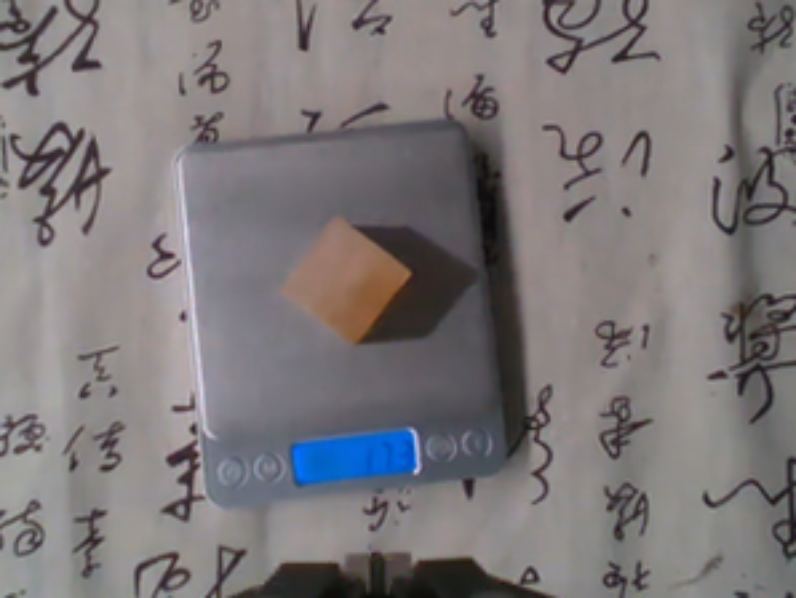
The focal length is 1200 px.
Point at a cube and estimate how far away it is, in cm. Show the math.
Pixel: (351, 281)
Edge pixels: (309, 253), (386, 310)
Span in the image = sqrt((386 - 309)**2 + (310 - 253)**2) = 96 px
True span ~ 3.2 cm
Depth = focal length * true span / span in the image = 1200 * 3.2 / 96 = 40.0 cm
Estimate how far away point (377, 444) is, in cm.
41.0
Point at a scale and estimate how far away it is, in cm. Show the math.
Pixel: (239, 241)
Edge pixels: (325, 131), (362, 487)
Span in the image = sqrt((362 - 325)**2 + (487 - 131)**2) = 358 px
True span ~ 12.3 cm
Depth = focal length * true span / span in the image = 1200 * 12.3 / 358 = 41.2 cm
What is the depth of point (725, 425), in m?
0.425
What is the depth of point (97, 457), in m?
0.417
